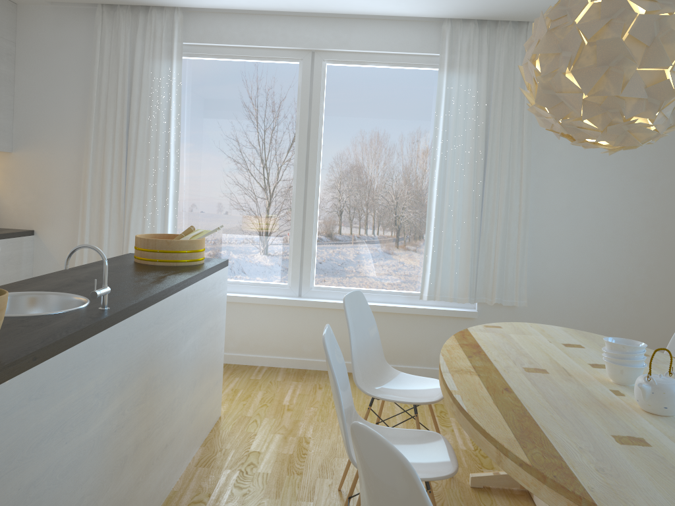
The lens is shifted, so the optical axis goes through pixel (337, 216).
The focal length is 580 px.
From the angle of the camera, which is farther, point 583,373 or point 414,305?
point 414,305

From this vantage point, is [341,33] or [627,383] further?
[341,33]

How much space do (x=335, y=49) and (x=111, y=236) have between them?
7.32 feet

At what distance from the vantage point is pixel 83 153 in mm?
4554

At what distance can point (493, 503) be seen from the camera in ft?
8.81

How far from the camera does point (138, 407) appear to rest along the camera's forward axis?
7.15 feet

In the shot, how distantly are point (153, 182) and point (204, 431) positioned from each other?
203 cm

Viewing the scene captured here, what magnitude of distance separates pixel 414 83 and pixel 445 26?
46cm

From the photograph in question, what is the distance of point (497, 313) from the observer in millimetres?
4434

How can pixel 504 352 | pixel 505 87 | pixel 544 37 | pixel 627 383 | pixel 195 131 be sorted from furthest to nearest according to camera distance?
pixel 195 131
pixel 505 87
pixel 504 352
pixel 627 383
pixel 544 37

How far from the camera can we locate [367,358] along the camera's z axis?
9.59 ft

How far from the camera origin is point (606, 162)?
435 cm

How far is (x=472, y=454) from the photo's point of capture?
125 inches

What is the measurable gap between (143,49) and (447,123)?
7.81 ft

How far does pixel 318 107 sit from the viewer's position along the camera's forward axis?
4.50 metres

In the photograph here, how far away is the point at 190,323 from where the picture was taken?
277 cm

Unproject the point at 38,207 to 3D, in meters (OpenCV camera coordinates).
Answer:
(-2.35, -0.07, 4.59)

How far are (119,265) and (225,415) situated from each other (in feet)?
3.89

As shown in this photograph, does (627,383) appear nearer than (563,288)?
Yes

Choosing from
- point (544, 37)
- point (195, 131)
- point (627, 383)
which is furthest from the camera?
point (195, 131)

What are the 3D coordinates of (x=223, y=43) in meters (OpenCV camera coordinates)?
(-0.87, -1.32, 4.46)

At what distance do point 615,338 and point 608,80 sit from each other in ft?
3.39

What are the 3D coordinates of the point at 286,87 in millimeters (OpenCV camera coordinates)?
(-398, -1005, 4545)
